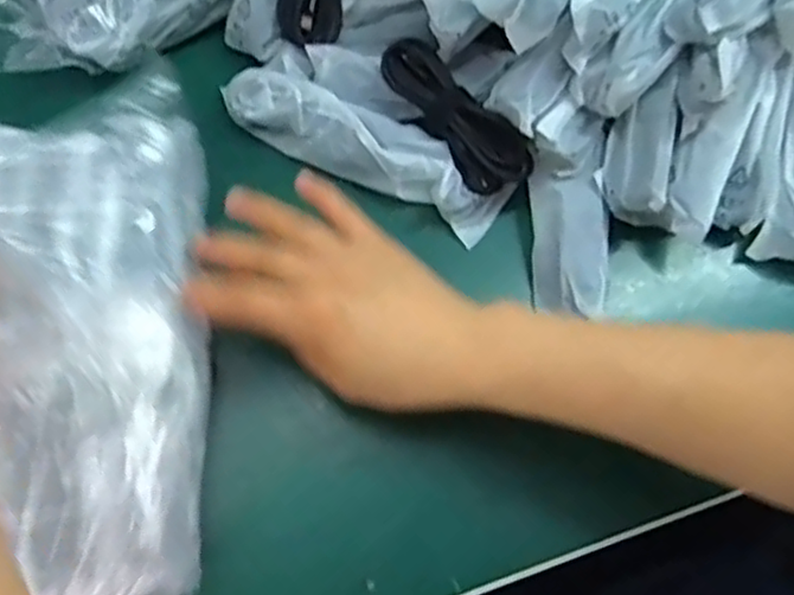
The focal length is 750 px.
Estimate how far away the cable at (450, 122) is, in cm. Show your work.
Opposite edges: (398, 40), (514, 185)
Actual size ≈ 10.8 cm
Apparent size = √((514 - 398)² + (185 - 40)²) = 186 px
Distance = focal length × actual size / apparent size = 750 × 10.8 / 186 = 43.5 cm
